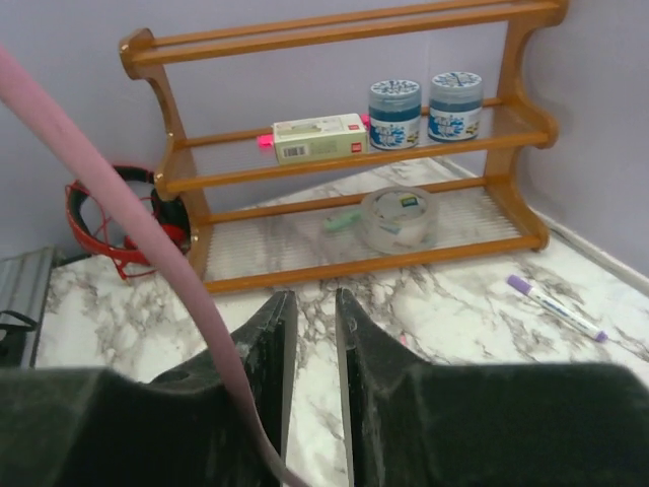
In real life, the cream box at column 319, row 137 is about 114 millimetres long.
The camera is separated from the marker at column 557, row 305 by 464 millimetres.
